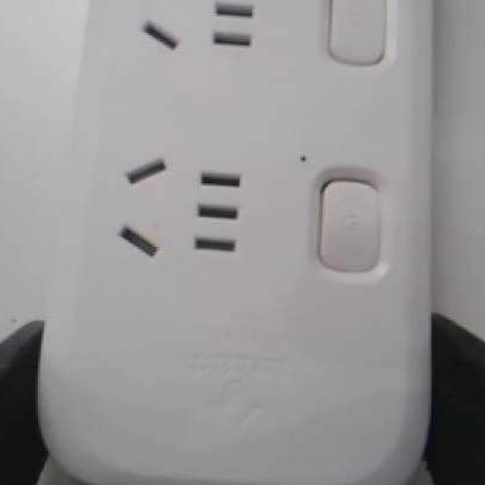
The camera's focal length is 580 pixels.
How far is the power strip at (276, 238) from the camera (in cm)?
10.9
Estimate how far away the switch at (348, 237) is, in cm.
11.2
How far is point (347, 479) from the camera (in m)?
0.100
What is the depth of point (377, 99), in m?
0.115
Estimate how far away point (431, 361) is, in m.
0.112
